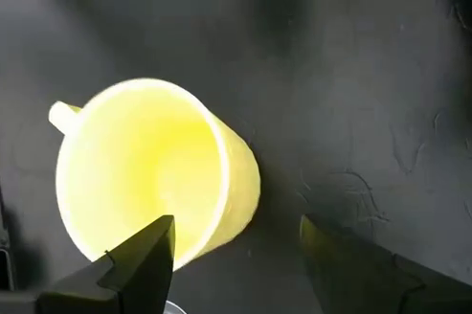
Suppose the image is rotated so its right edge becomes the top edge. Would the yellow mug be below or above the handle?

above

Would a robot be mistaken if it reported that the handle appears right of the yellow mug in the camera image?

yes

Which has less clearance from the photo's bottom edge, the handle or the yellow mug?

the yellow mug

